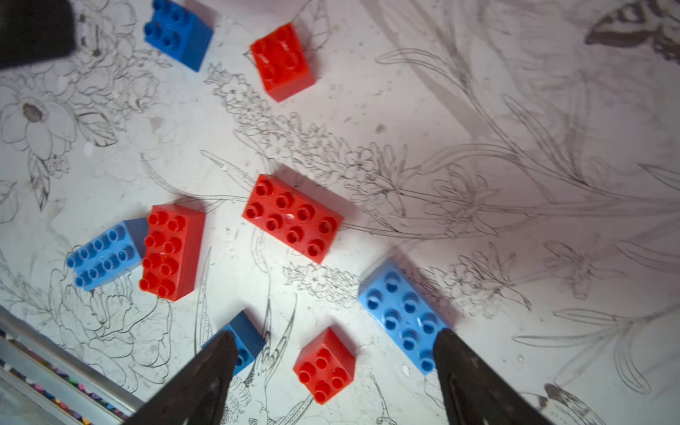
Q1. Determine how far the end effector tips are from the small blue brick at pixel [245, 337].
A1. Looks like 11.6 cm.

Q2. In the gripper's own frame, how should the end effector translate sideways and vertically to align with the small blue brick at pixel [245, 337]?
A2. The in-plane displacement from the gripper axis to the small blue brick at pixel [245, 337] amounts to 6.9 cm left and 7.4 cm down.

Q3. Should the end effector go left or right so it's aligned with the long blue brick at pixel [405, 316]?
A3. Confirmed: right.

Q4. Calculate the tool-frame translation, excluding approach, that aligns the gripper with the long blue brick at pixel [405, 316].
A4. The in-plane displacement from the gripper axis to the long blue brick at pixel [405, 316] amounts to 4.5 cm right and 3.9 cm down.

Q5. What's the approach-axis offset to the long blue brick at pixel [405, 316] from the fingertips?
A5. I'd say 4.6 cm.

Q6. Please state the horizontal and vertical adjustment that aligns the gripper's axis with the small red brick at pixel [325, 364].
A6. In the gripper's own frame, pointing the fingers straight at the small red brick at pixel [325, 364] calls for a shift of 0.7 cm left and 7.5 cm down.

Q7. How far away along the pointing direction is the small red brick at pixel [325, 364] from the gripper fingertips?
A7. The small red brick at pixel [325, 364] is 3.9 cm ahead.

